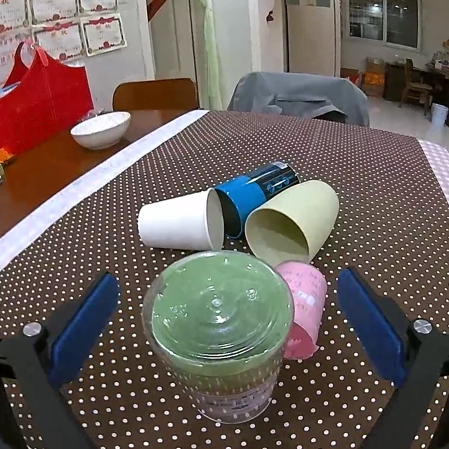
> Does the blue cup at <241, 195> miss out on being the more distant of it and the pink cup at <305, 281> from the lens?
no
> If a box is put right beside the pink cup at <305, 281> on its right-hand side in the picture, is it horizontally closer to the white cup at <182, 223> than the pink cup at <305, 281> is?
no
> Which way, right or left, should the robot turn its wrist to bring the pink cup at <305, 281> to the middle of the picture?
right
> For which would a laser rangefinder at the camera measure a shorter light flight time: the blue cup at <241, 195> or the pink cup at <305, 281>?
the pink cup
